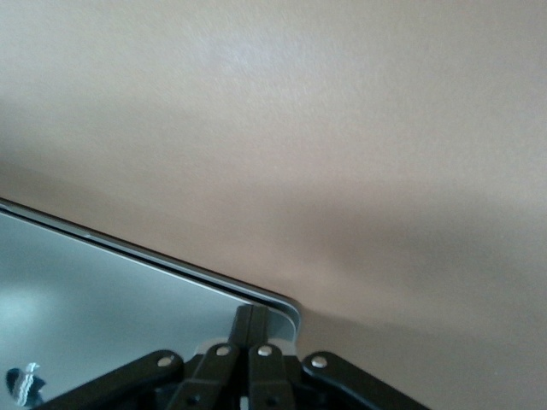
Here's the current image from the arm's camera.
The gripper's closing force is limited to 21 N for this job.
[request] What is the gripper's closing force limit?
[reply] 21 N
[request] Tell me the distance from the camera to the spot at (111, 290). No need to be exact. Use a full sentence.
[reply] The spot at (111, 290) has a depth from the camera of 188 millimeters.
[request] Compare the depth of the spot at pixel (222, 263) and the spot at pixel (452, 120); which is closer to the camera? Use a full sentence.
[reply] Between the spot at pixel (222, 263) and the spot at pixel (452, 120), the one more in the foreground is the spot at pixel (452, 120).
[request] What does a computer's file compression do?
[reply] It reduces the amount of storage space that a file takes up.
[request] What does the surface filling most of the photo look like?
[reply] A plain, smooth beige surface
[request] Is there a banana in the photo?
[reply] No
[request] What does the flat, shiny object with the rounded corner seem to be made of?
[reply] Metal
